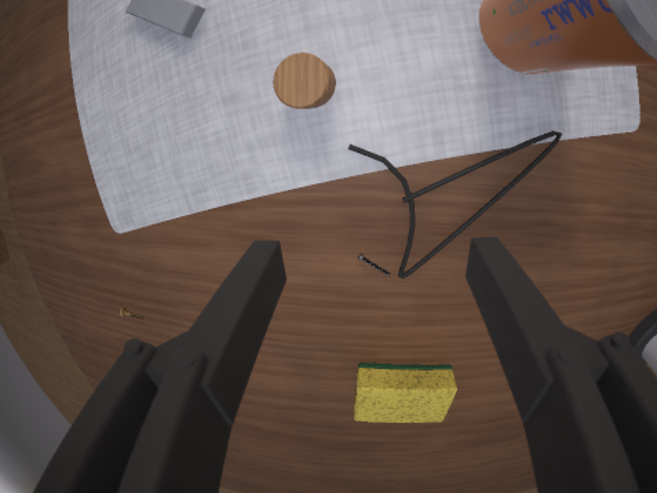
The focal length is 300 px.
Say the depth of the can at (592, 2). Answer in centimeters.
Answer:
4.5 centimetres.
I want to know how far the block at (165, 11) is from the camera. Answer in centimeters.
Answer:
14.6 centimetres.
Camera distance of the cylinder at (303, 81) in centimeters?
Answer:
14.4 centimetres.
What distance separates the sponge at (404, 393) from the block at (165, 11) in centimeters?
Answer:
35.0 centimetres.
